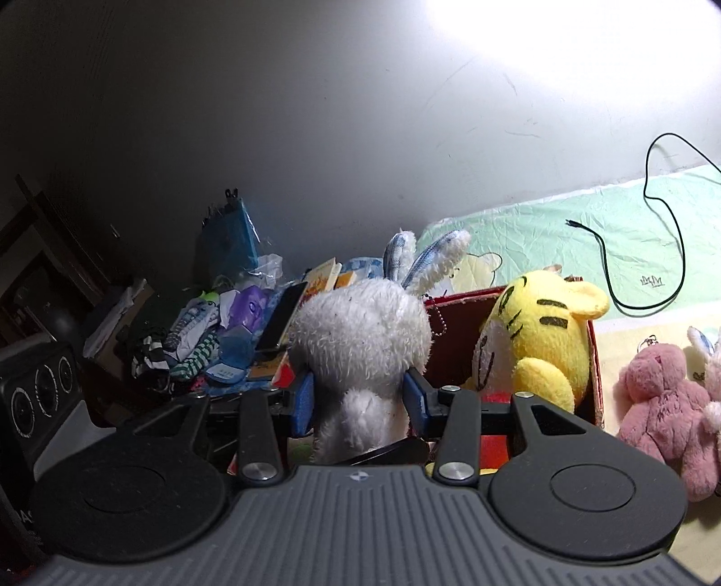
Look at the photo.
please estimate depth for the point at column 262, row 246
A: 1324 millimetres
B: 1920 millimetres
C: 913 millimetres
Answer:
C
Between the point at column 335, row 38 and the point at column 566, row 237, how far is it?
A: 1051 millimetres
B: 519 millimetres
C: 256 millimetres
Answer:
B
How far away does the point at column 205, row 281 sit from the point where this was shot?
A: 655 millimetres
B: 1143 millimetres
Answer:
B
